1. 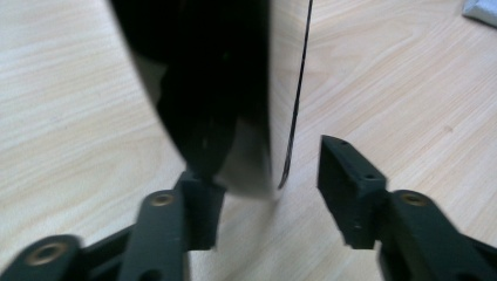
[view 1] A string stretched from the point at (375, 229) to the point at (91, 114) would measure 16.6 cm.
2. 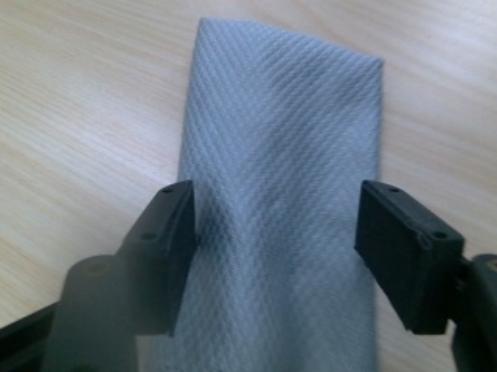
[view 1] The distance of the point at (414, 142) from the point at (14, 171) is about 24.0 cm.
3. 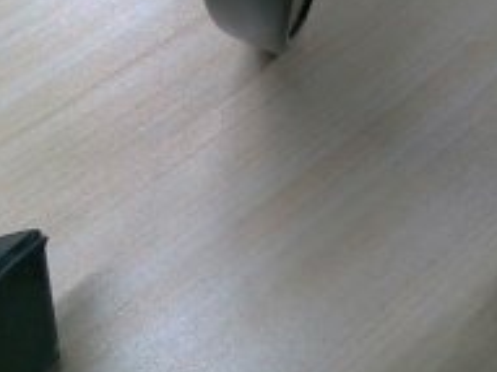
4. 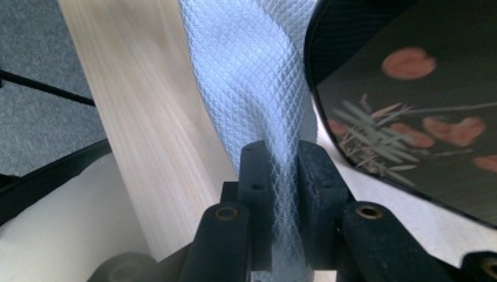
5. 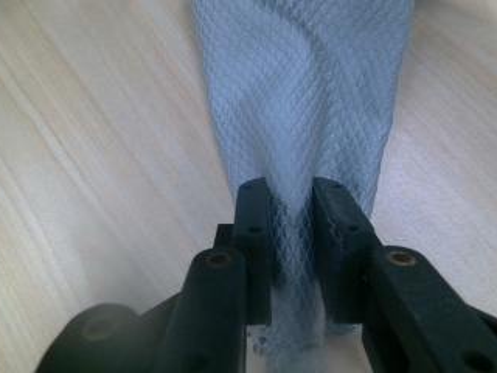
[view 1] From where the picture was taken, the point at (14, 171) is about 13.5 cm away.
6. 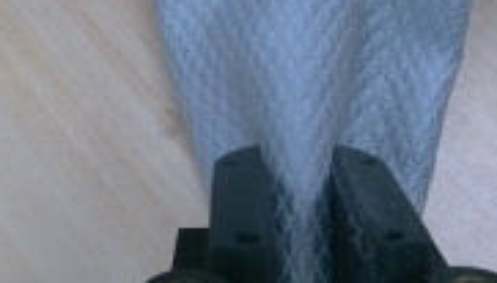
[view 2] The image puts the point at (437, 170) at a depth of 13.4 cm.
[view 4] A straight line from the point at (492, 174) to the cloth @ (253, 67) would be 12.4 cm long.
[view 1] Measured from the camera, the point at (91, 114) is 15.8 cm away.
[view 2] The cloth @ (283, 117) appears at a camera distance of 12.0 cm.
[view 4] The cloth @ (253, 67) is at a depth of 9.9 cm.
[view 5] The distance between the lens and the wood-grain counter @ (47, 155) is 13.8 cm.
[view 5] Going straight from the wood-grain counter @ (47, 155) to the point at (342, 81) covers 11.7 cm.
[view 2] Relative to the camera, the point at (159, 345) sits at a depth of 8.3 cm.
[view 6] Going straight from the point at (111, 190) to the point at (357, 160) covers 5.9 cm.
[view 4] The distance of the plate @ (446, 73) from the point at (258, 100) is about 6.3 cm.
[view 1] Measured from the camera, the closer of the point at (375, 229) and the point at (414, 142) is the point at (375, 229).
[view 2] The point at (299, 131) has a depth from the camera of 12.2 cm.
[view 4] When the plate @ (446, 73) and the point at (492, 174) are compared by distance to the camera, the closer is the plate @ (446, 73).
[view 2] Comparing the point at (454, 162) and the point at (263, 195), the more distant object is the point at (454, 162).
